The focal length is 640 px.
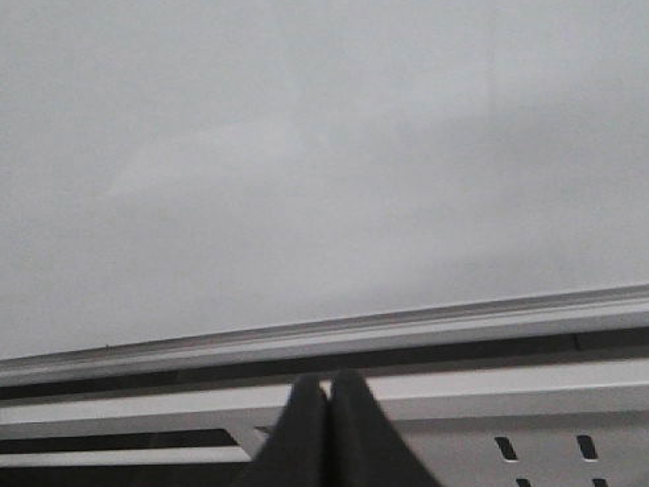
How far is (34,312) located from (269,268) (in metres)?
0.143

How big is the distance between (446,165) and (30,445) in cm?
39.4

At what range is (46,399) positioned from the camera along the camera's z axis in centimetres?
41.5

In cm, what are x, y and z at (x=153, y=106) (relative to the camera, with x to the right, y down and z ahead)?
(-6.2, -5.0, 23.7)

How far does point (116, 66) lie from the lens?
0.229 metres

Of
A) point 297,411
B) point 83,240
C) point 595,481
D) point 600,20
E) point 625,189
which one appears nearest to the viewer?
point 297,411

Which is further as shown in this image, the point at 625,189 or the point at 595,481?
the point at 595,481

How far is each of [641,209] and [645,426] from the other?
145 millimetres

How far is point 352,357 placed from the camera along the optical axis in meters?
0.318

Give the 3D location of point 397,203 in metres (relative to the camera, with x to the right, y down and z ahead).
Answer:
(0.028, -0.015, 0.243)

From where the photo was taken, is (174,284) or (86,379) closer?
(174,284)

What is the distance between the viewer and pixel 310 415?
95 millimetres

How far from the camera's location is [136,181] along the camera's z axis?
263 millimetres

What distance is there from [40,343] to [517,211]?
26.8cm

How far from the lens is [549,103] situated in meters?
0.204

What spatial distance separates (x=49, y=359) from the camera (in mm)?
368

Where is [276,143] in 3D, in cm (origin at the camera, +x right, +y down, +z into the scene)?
(-1.8, -3.7, 23.6)

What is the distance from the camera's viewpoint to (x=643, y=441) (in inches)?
12.73

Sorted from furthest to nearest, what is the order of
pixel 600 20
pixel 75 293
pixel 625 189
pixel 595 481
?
pixel 595 481
pixel 75 293
pixel 625 189
pixel 600 20

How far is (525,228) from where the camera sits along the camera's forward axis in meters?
0.239

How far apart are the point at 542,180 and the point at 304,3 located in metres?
0.100

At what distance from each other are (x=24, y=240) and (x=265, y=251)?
0.118 meters

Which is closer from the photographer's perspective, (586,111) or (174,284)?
(586,111)
